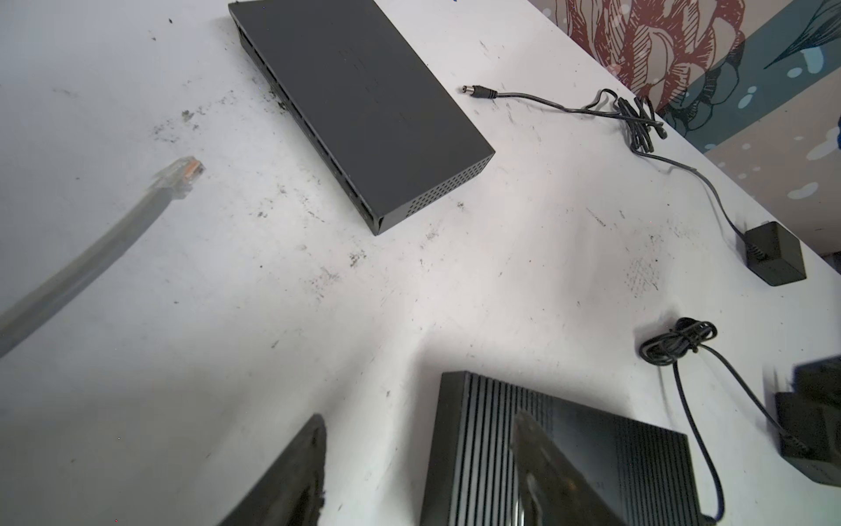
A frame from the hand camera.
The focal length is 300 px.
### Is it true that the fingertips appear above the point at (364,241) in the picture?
No

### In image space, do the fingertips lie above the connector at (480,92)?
No

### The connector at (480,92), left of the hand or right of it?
Right

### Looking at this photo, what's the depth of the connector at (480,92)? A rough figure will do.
0.26 m

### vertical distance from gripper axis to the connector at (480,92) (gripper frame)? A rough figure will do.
Up: 0.09 m

